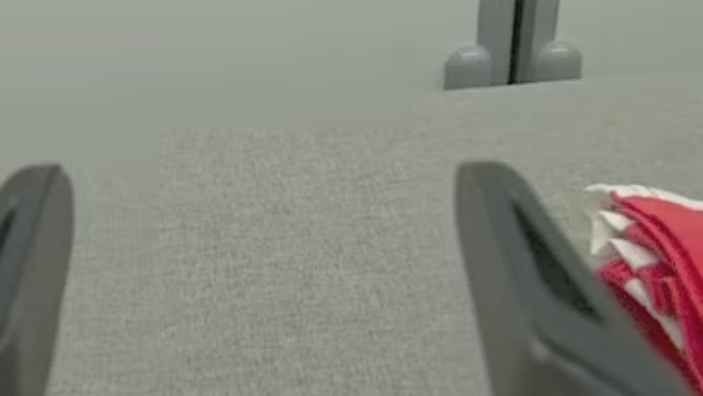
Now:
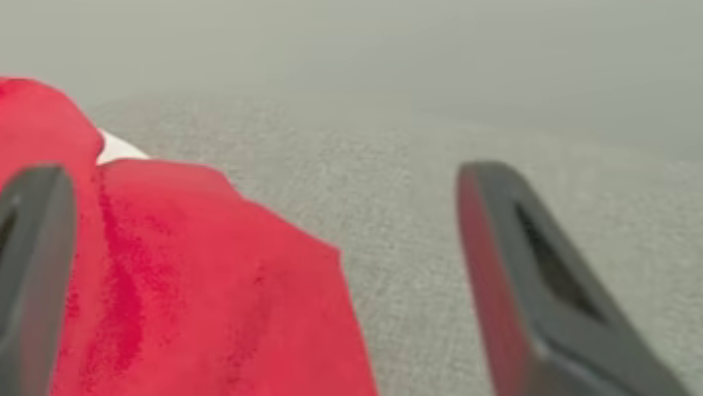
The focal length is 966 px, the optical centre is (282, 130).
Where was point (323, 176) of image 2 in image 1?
out of view
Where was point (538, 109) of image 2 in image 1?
[53, 111]
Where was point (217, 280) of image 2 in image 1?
out of view
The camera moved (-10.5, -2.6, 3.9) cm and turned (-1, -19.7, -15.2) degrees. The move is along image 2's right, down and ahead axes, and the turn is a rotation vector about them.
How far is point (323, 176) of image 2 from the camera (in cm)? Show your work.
Same point in image 1: out of view, so can't triangulate
Depth by eye ≈ 39.9 cm
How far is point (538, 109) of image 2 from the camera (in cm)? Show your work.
Same point in image 1: (53, 111)
Lens distortion: small
Corrected for the turn = (53, 111) rotated by (1, 19.7, 15.2) degrees = (401, 80)
Shift in x = 401 - 538 = -137 px
Pixels from centre = 401 - 282 = 119 px
Depth = (focal length * move right - pixels from centre * move ahead) / shift = (966 * (-10.5) - 119 * 3.9) / (-137) = (-10143 - 464.1) / (-137) = -10607.1 / (-137) = 77.4 cm
